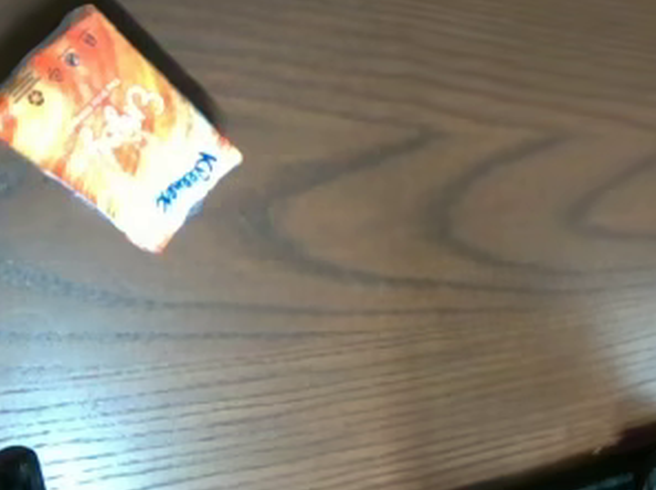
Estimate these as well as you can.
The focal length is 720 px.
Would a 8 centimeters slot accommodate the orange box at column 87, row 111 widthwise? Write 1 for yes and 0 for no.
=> 1
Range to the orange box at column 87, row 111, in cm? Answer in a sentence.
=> The depth of the orange box at column 87, row 111 is 23.3 centimeters.
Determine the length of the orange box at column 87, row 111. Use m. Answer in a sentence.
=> The span of the orange box at column 87, row 111 along its longest direction is 0.071 meters.
